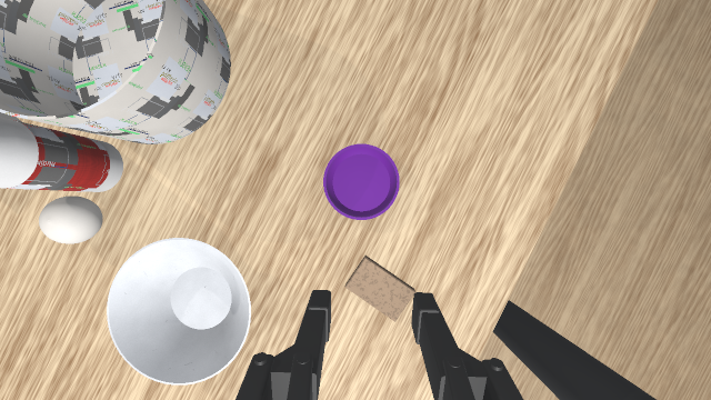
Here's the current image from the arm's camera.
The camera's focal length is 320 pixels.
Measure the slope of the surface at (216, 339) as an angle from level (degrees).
50
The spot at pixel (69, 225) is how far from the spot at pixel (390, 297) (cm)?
26.1
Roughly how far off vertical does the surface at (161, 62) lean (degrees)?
2
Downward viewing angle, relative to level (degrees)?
88
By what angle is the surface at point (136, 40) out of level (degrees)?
0
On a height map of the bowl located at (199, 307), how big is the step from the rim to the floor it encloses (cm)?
3.4
